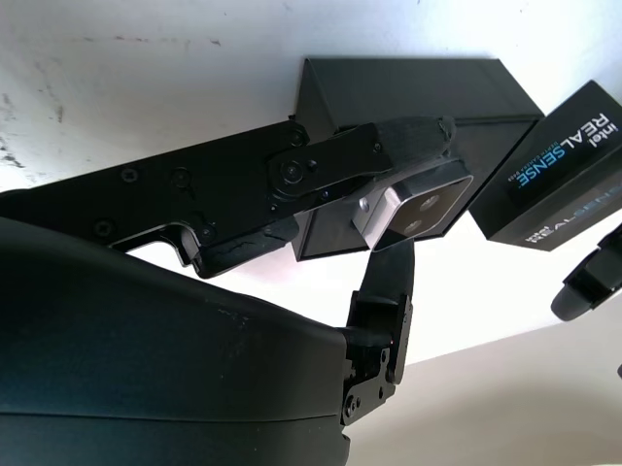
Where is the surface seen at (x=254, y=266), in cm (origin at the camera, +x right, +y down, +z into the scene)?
(-4.2, 2.1, 24.7)

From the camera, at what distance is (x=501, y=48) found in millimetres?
163

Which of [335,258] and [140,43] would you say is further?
[335,258]

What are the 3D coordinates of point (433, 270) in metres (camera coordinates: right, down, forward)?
(0.106, 0.034, 0.353)

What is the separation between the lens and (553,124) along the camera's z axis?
0.203m

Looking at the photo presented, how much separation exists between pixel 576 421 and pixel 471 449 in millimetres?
209

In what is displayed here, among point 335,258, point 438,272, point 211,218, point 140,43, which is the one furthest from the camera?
point 438,272

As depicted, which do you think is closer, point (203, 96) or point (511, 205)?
point (203, 96)

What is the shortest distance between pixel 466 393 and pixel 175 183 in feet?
2.729

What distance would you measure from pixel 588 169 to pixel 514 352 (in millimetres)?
695

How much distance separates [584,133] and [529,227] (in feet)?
0.199

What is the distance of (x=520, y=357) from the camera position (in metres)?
0.774

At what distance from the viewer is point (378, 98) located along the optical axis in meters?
0.132

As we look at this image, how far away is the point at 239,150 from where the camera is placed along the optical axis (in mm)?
85

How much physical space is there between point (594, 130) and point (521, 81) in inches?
1.85

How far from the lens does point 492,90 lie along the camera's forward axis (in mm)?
150

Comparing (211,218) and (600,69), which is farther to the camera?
(600,69)

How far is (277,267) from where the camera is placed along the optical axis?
25.7cm

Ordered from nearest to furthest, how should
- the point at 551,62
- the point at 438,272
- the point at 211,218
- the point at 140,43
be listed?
the point at 211,218, the point at 140,43, the point at 551,62, the point at 438,272

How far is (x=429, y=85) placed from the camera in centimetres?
14.4

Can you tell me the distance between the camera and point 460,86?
0.147 meters

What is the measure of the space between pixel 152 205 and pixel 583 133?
0.689 feet

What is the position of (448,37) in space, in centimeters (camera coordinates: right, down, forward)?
(5.1, -7.8, 15.1)
